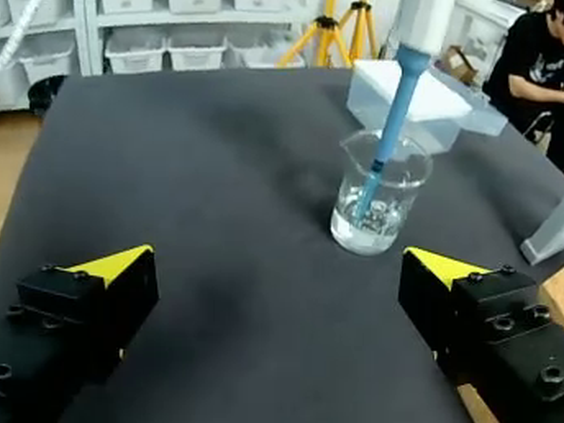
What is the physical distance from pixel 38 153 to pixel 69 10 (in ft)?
4.874

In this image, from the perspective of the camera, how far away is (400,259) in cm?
27.9

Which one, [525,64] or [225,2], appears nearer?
[525,64]

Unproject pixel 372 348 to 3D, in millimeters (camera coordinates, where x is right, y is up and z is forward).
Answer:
(62, -98, 224)

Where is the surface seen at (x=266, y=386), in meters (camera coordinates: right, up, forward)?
(-0.009, -0.112, 0.200)

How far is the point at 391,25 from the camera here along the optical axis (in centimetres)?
214.7

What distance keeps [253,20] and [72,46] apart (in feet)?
3.116

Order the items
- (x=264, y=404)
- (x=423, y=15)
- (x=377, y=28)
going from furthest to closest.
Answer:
(x=377, y=28), (x=264, y=404), (x=423, y=15)

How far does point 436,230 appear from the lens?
306mm

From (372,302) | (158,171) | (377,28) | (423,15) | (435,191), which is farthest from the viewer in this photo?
(377,28)

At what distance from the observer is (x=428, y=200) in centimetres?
33.4

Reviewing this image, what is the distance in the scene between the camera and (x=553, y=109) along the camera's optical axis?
1.055m

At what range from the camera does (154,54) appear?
1.464 m

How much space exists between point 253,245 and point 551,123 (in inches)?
57.39

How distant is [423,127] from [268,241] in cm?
21.3

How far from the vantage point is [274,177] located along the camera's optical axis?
0.332 meters

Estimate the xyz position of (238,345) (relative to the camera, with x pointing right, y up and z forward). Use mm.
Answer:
(-28, -90, 217)

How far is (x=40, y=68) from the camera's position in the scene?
4.337 ft

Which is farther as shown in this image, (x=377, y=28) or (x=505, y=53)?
(x=377, y=28)

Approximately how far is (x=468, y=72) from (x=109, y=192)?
2.244 metres

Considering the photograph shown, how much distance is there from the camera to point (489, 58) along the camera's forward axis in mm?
2334

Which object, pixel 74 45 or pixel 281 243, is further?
pixel 74 45

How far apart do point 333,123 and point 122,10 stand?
1.397 m
